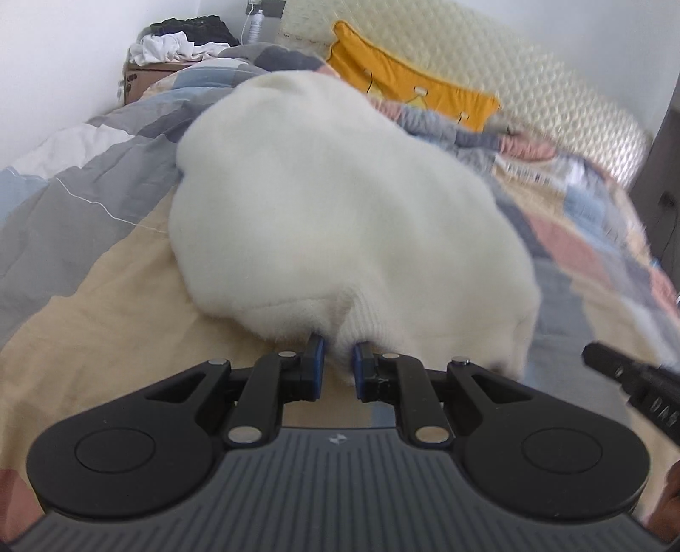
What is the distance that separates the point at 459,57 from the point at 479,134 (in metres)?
0.478

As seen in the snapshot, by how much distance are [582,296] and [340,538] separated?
55.6 cm

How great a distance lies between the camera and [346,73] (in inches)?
38.54

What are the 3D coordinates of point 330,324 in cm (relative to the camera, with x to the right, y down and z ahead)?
(-0.4, 2.6, 14.5)

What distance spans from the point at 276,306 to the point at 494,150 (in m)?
0.909

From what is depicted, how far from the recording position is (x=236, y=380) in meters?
0.092

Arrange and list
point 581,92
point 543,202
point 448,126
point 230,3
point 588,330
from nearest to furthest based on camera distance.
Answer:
point 588,330
point 543,202
point 448,126
point 581,92
point 230,3

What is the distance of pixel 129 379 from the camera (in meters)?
0.173

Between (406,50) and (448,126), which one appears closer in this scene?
(448,126)

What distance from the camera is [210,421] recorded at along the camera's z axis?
0.071m

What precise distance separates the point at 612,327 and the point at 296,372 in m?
0.533

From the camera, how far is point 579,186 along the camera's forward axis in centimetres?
77.0

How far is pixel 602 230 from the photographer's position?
72.1 cm

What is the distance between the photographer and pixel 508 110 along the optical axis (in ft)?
3.584

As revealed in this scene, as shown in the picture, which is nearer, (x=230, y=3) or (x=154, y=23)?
(x=154, y=23)

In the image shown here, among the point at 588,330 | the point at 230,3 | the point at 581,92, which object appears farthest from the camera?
the point at 230,3

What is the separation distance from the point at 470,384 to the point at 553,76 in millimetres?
1492

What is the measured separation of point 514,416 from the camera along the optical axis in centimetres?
6.2

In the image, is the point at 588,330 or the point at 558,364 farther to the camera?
the point at 588,330

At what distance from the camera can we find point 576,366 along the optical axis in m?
0.283

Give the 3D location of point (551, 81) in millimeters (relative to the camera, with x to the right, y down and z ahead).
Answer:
(902, -793, 963)

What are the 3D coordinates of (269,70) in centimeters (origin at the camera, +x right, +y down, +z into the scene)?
(-19.4, -54.4, 75.1)

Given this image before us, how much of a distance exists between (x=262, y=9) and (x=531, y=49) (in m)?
1.206
